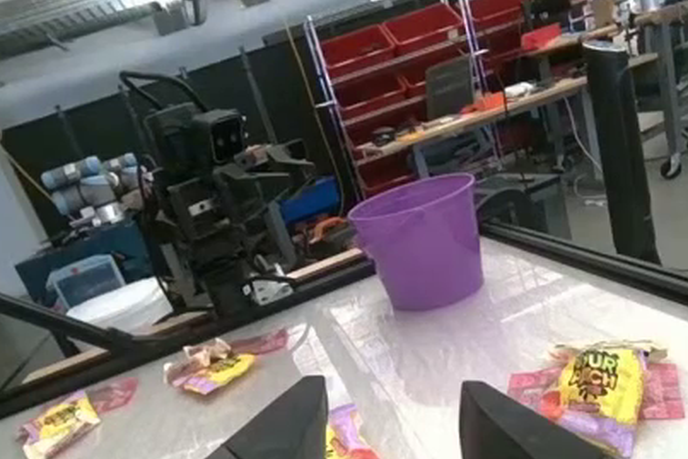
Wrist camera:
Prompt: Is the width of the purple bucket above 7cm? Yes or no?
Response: yes

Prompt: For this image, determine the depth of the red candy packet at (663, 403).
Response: 34.8cm

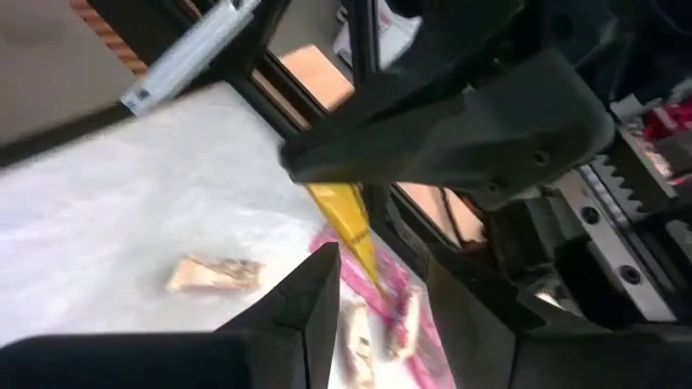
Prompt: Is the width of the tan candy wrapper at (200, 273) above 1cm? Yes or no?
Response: yes

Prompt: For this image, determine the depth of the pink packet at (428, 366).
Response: 36.2cm

